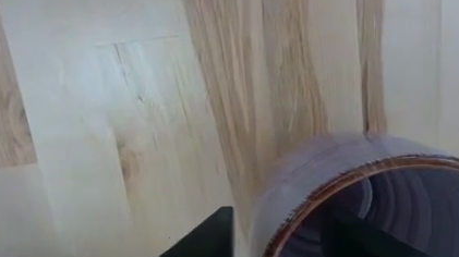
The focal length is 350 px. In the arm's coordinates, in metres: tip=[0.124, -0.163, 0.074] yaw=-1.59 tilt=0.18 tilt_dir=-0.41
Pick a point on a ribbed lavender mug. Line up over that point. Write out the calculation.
Ribbed lavender mug: at (418, 192)
Where the gripper would land: (250, 162)
Error right in the image ≈ 0.060 m
Error up in the image ≈ 0.001 m
Image right, in the arm's axes = (cos(yaw), sin(yaw)) = (cos(-1.59), sin(-1.59)) = (-0.019, -1.000)
Image up, in the arm's axes = (-sin(yaw), cos(yaw)) = (1.000, -0.019)
Move = error right · image right + error up · image up = 0.060 · (-0.019, -1.000) + 0.001 · (1.000, -0.019) = (0.000, -0.060) m
Target = tip + move = (0.124, -0.163) + (0.000, -0.060) = (0.124, -0.223) m
Distance to move = √(0.000² + (-0.060)²) = 0.060 m
Lined up already (within 0.02 m)? 0.060 ≥ 0.02, so no
